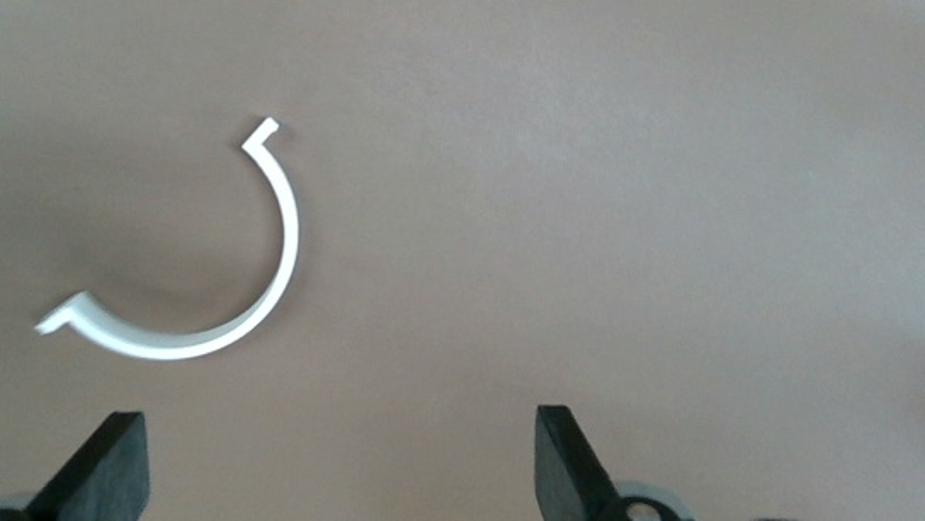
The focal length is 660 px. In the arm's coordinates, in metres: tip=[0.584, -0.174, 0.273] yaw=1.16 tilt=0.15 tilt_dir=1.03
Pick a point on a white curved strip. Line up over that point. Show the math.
White curved strip: at (289, 240)
Spot straight below the gripper: (309, 222)
Offset right in the picture ≈ -0.013 m
Offset up in the picture ≈ -0.008 m
Picture right, in the arm's axes = (cos(yaw), sin(yaw)) = (cos(1.16), sin(1.16)) = (0.399, 0.917)
Picture up, in the arm's axes = (-sin(yaw), cos(yaw)) = (-0.917, 0.399)
Move = offset right × picture right + offset up × picture up = -0.013 × (0.399, 0.917) + (-0.008) × (-0.917, 0.399) = (0.002, -0.015) m
New position = tip + move = (0.584, -0.174) + (0.002, -0.015) = (0.586, -0.189) m
Length of the move = √(0.002² + (-0.015)²) = 0.015 m
Lined up already (within 0.02 m)? 0.015 < 0.02, so yes
